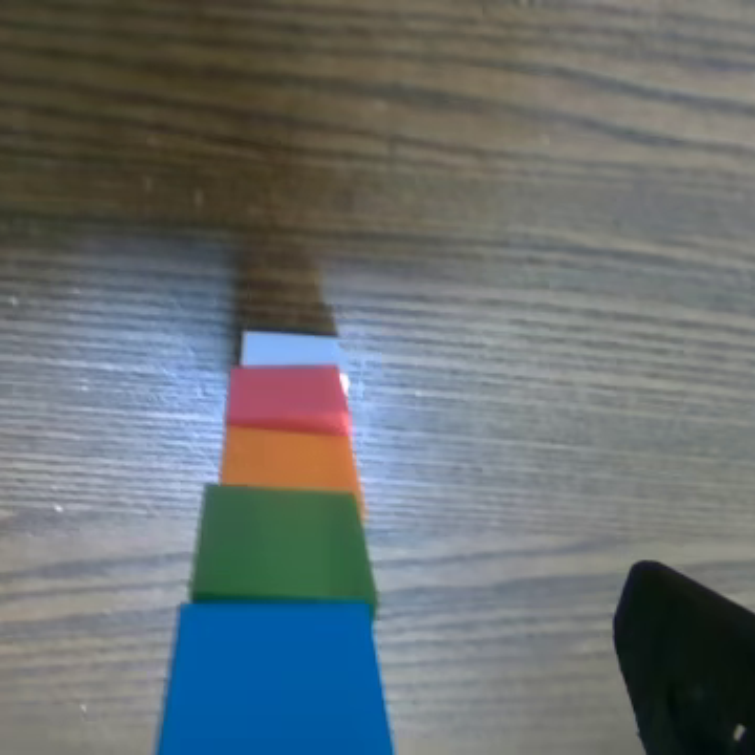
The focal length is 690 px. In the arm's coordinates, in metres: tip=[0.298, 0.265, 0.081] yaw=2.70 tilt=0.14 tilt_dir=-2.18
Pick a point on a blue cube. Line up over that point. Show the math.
Blue cube: at (279, 676)
Where the gripper would land: (279, 595)
Gap right in the image ≈ -0.001 m
Gap up in the image ≈ 0.004 m
Image right, in the arm's axes = (cos(yaw), sin(yaw)) = (cos(2.70), sin(2.70)) = (-0.904, 0.427)
Image up, in the arm's axes = (-sin(yaw), cos(yaw)) = (-0.427, -0.904)
Move = gap right × image right + gap up × image up = -0.001 × (-0.904, 0.427) + 0.004 × (-0.427, -0.904) = (-0.001, -0.004) m
Goal = tip + move = (0.298, 0.265) + (-0.001, -0.004) = (0.297, 0.261) m
Distance to move = √((-0.001)² + (-0.004)²) = 0.004 m
Lined up to begin with (within 0.02 m)? 0.004 < 0.02, so yes
